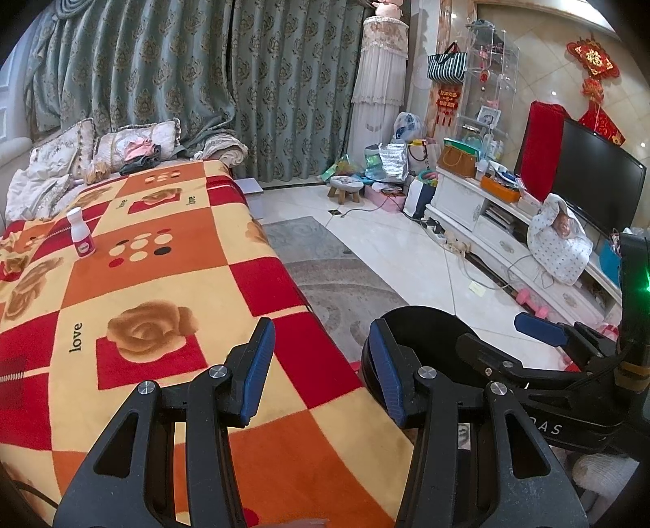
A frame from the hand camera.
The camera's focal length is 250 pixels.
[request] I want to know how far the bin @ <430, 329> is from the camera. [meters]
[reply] 0.39
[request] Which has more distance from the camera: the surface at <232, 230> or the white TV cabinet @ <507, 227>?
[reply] white TV cabinet @ <507, 227>
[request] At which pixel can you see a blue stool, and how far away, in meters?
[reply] not in the image
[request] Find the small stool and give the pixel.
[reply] <345, 188>
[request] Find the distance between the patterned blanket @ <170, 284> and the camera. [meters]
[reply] 0.34
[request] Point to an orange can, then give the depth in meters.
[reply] not in this picture
